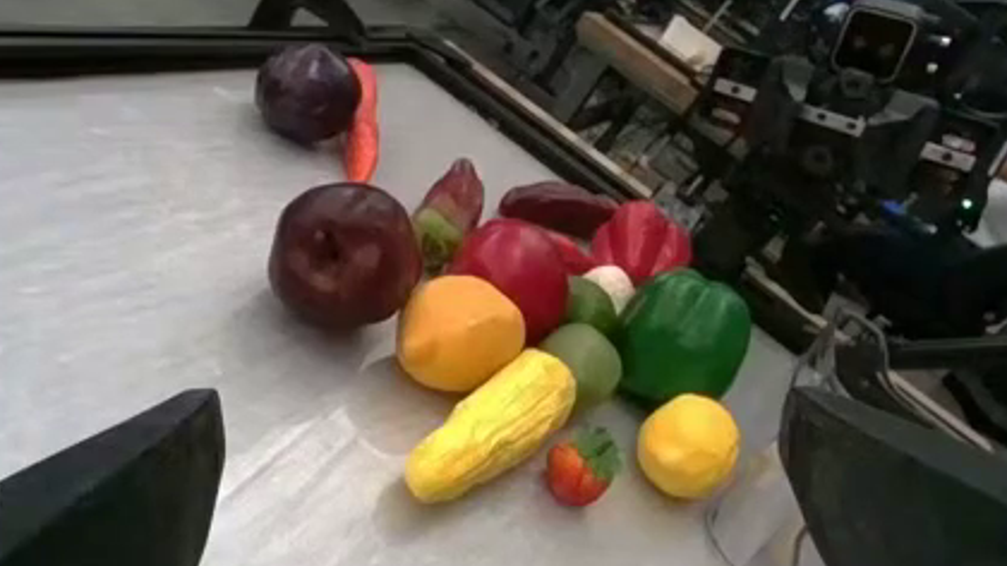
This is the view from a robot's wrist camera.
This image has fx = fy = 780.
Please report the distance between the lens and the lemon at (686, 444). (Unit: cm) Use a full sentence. The lemon at (686, 444) sits 38.9 centimeters from the camera.
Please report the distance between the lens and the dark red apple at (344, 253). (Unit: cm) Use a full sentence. The dark red apple at (344, 253) sits 33.6 centimeters from the camera.
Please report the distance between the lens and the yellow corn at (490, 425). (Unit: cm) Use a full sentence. The yellow corn at (490, 425) sits 32.3 centimeters from the camera.
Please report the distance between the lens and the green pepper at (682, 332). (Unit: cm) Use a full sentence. The green pepper at (682, 332) sits 43.6 centimeters from the camera.
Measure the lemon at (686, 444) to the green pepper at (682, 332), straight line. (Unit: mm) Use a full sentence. distance from the lemon at (686, 444) to the green pepper at (682, 332) is roughly 73 millimeters
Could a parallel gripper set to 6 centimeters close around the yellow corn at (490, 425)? yes
